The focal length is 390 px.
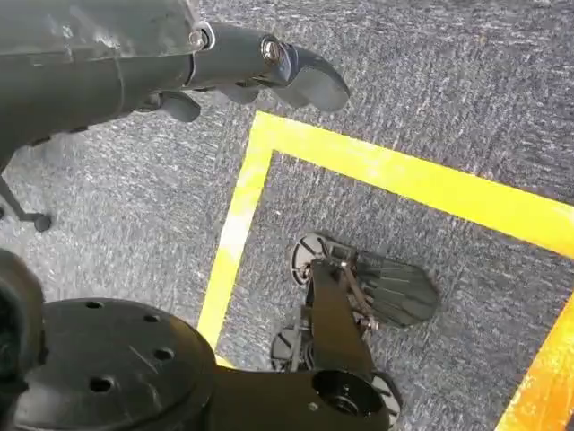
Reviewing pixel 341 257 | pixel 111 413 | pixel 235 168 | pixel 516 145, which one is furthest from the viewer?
pixel 235 168

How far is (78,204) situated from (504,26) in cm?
98.1

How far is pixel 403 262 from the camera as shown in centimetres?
55.9

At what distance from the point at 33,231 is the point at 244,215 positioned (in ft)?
2.648

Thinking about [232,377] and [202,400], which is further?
[232,377]

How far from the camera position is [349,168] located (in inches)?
23.66

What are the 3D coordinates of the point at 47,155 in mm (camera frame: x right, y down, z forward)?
(-690, -172, 1047)

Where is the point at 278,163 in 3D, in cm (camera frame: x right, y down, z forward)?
(-1.6, -8.9, 66.5)

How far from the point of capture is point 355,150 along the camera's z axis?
59.3cm

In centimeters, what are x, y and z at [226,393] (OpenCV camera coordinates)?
(-3.4, 9.9, 21.1)

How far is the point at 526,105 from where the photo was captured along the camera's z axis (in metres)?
0.481

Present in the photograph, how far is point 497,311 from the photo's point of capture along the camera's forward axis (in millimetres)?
510

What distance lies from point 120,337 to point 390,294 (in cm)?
45.5

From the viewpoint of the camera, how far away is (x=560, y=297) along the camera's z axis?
0.475 m

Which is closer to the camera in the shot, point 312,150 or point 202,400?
point 202,400

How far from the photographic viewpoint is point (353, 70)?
1.929 ft

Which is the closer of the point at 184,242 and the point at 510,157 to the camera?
the point at 510,157

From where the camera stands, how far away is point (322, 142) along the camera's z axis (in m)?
0.621

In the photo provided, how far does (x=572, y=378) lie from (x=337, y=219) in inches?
13.62

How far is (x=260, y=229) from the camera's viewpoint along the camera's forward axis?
0.696 metres

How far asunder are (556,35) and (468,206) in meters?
0.215

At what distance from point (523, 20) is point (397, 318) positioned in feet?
1.333

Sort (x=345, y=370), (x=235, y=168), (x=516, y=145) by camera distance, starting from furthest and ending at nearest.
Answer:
(x=235, y=168) > (x=516, y=145) > (x=345, y=370)
